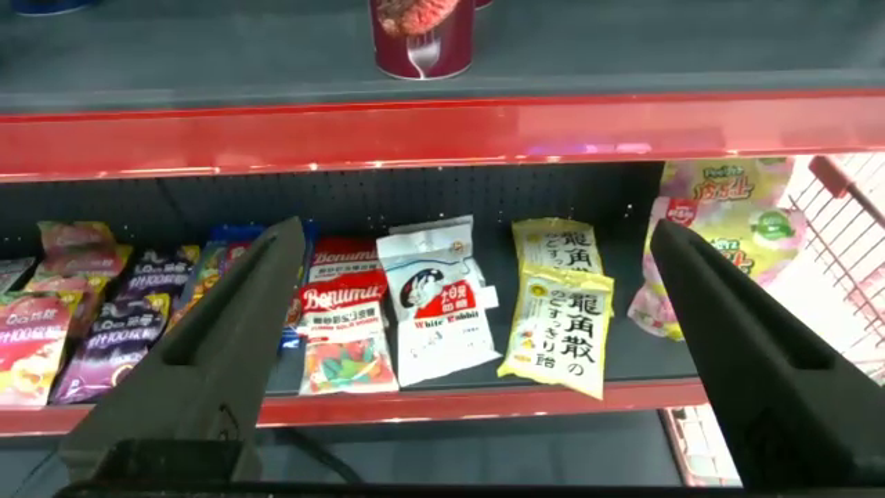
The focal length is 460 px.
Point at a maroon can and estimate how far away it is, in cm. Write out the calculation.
Pixel: (422, 28)
Opposite edges: (374, 40), (472, 40)
Size in pixels = 472 − 374 = 98 px
Actual size ≈ 6.1 cm
Distance = focal length × actual size ÷ size in pixels = 460 × 6.1 ÷ 98 = 28.6 cm
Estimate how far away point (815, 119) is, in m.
0.288
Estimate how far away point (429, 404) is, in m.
0.595
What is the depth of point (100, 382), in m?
0.599
